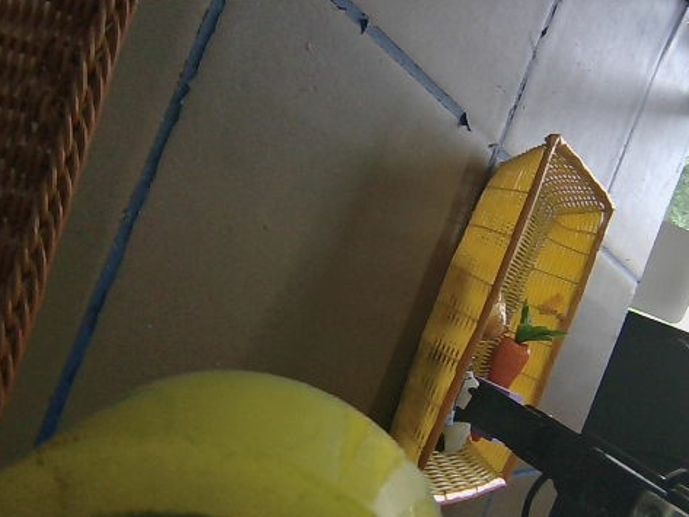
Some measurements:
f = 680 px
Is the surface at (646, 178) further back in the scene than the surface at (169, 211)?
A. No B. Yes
B. Yes

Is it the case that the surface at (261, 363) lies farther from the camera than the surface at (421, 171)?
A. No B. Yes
A. No

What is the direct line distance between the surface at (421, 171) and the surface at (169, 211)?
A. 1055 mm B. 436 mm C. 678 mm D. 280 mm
D. 280 mm

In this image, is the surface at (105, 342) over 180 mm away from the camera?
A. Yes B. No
A. Yes

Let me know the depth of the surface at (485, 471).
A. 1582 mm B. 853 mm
B. 853 mm

